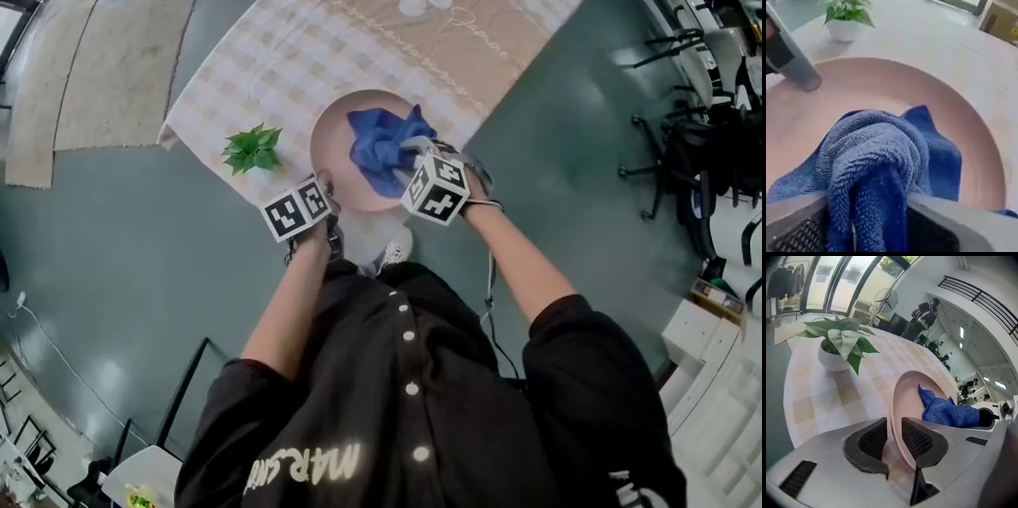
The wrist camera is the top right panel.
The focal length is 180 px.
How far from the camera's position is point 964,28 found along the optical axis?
429mm

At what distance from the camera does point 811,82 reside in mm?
185

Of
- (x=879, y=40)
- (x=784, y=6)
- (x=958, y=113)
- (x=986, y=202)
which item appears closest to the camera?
(x=986, y=202)

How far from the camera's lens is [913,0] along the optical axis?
254.9 centimetres

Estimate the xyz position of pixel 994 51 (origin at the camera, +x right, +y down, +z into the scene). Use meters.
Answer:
(0.242, -0.165, 0.389)

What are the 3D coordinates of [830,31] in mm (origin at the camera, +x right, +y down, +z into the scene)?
(-101, -158, 273)

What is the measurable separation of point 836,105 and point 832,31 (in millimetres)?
148

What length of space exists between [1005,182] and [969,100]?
14.3 centimetres

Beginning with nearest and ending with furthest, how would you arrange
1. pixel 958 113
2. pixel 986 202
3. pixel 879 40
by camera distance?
1. pixel 986 202
2. pixel 958 113
3. pixel 879 40

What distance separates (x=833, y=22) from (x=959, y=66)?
0.233 metres

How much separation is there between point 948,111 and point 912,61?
0.405 feet

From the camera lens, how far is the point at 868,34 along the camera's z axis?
1.055 feet

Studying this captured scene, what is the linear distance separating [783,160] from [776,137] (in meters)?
0.027

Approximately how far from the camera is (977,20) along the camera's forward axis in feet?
8.415

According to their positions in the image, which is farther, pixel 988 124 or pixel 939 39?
pixel 939 39

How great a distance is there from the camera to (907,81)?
0.233 metres

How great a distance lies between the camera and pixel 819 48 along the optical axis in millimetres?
273

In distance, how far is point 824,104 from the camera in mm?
206

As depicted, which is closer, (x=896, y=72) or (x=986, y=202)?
(x=986, y=202)

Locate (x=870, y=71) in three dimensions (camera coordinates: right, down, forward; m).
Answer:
(-0.027, -0.069, 0.228)

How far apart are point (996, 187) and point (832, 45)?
301mm

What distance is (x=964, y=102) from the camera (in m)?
0.215
